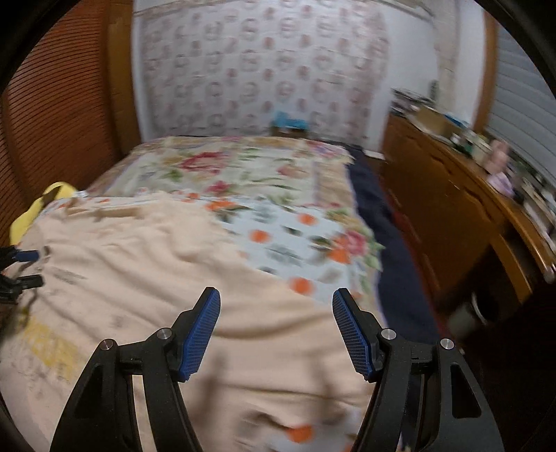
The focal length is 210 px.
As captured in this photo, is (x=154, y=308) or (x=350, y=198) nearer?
(x=154, y=308)

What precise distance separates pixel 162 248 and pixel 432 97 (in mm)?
2295

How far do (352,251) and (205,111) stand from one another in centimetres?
205.7

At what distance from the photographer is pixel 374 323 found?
82mm

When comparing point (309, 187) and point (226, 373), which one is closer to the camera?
point (226, 373)

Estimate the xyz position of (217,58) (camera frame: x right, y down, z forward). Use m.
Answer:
(-0.527, -1.580, 1.361)

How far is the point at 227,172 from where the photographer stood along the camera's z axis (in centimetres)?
91.9

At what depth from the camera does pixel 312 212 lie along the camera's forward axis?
0.28 meters

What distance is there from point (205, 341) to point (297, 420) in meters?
0.10

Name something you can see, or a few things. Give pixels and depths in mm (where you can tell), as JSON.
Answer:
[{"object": "wooden slatted wall", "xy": [59, 115]}, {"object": "floral bedspread", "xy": [226, 170], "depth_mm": 930}]

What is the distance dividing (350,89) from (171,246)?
195.4cm

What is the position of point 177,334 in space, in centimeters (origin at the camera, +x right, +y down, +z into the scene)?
(-4.0, 3.9, 7.4)

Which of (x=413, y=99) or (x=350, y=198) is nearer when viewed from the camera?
(x=350, y=198)

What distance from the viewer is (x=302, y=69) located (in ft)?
4.67

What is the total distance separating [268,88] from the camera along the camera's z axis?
156.9cm

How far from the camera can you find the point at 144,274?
0.623ft

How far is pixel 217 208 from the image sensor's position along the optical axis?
27.4 centimetres

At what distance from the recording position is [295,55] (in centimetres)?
133.2
